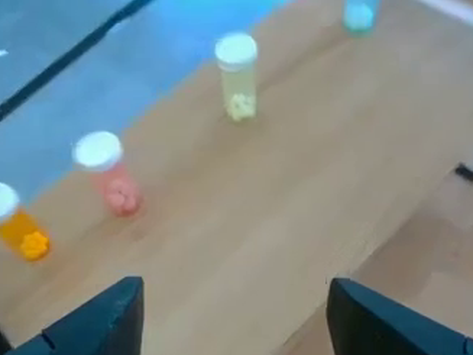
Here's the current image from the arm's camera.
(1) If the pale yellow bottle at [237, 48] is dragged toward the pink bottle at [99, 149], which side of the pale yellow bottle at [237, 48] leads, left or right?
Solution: left
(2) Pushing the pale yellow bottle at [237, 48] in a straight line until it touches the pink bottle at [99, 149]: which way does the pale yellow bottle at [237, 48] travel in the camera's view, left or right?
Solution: left
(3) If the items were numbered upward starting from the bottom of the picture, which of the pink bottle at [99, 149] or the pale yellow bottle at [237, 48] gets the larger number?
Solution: the pale yellow bottle
